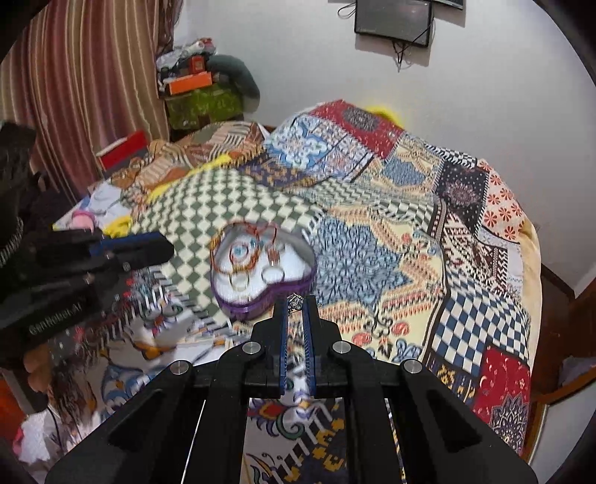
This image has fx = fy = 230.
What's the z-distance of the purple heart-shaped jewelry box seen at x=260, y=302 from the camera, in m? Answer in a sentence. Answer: The purple heart-shaped jewelry box seen at x=260, y=302 has a depth from the camera of 0.192 meters.
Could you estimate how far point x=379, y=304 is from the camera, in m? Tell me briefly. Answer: Point x=379, y=304 has a depth from the camera of 0.186 meters.
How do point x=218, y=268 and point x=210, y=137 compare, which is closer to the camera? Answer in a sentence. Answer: Between point x=218, y=268 and point x=210, y=137, the one that comes first in depth is point x=218, y=268.
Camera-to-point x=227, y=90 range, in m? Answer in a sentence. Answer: Seen from the camera, point x=227, y=90 lies at a depth of 1.297 meters.
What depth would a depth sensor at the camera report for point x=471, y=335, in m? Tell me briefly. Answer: The distance between the lens and point x=471, y=335 is 0.178 meters.
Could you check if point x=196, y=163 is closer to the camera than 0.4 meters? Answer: Nope
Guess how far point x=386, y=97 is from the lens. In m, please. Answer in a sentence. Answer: Relative to the camera, point x=386, y=97 sits at a depth of 1.011 meters.
